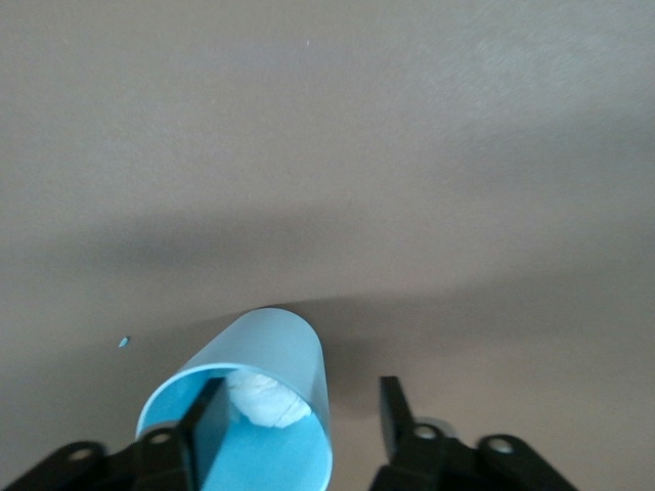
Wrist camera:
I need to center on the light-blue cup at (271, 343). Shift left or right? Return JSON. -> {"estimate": "left"}
